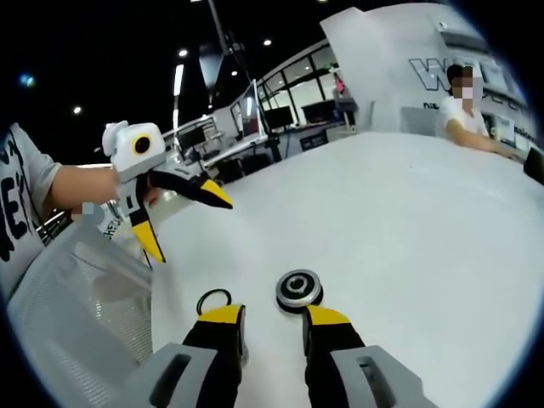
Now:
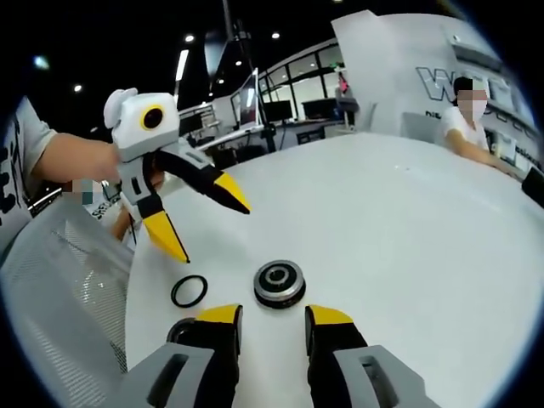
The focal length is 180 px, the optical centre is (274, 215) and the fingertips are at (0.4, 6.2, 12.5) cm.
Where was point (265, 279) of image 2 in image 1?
[286, 287]
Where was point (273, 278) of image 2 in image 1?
[293, 286]
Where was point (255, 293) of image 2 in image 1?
[277, 301]
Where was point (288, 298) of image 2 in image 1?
[307, 303]
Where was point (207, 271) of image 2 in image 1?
[229, 284]
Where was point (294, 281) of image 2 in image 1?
[312, 288]
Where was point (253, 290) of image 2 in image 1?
[276, 298]
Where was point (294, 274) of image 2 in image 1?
[312, 281]
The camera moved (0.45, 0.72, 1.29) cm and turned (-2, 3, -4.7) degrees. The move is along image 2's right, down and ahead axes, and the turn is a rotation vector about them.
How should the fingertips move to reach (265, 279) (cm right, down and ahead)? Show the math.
Match in image 1: (286, 287)
Lens distortion: small
Without the rotation = (286, 287) rotated by (2, -3, 4.7) degrees = (271, 280)
Parallax in x = 271 - 265 = 6 px, too small to triangulate
Estimated depth ≈ 14.0 cm
Right of the camera ≈ -0.7 cm
Down from the camera ≈ 5.2 cm
From the fingertips = (right, down, depth) - fingertips = (-0.7, 5.2, 14.0) - (0.4, 6.2, 12.5) = (-1.1, -1.0, 1.5) cm
Between the fingers? maybe
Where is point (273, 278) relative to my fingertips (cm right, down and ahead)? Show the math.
Match in image 1: (293, 286)
Lens distortion: small
Without the rotation = (293, 286) rotated by (2, -3, 4.7) degrees = (278, 280)
Parallax in x = 278 - 273 = 5 px, too small to triangulate
Estimated depth ≈ 13.9 cm
Right of the camera = (x - centre x) × depth / focal length = (273 - 274) × 13.9 / 180 = -0.1 cm
Down from the camera = (y - centre y) × depth / focal length = (278 - 215) × 13.9 / 180 = 4.9 cm
From the fingertips = (right, down, depth) - fingertips = (-0.1, 4.9, 13.9) - (0.4, 6.2, 12.5) = (-0.5, -1.3, 1.4) cm
Between the fingers? maybe
